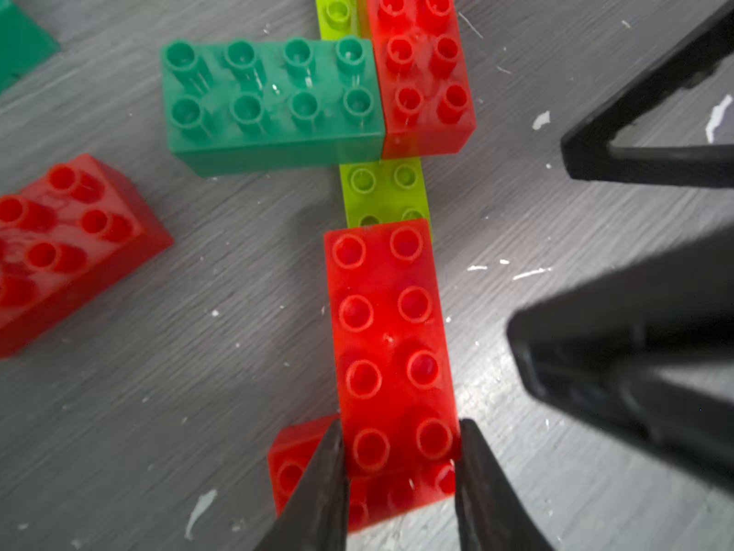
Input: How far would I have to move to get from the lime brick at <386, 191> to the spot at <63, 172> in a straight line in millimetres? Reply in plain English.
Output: roughly 102 millimetres
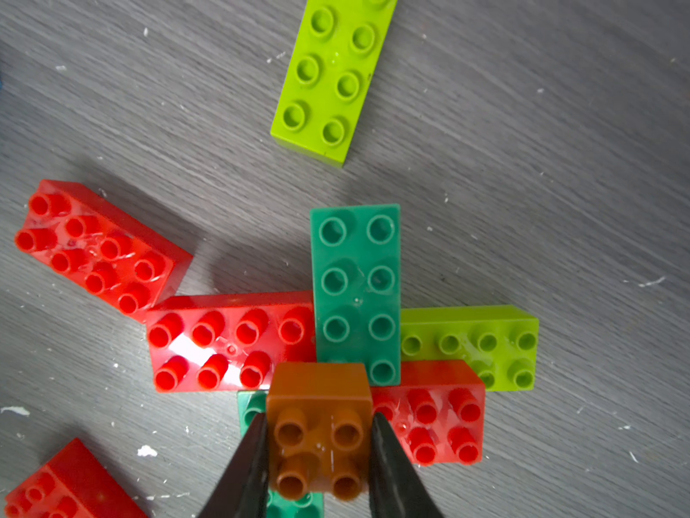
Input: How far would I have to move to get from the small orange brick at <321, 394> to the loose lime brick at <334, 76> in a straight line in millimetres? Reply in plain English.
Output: roughly 105 millimetres
